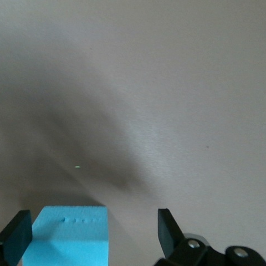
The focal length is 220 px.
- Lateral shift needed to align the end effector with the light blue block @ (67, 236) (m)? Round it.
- Left 0.02 m
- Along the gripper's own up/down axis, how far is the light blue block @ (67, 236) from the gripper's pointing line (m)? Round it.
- Down 0.01 m
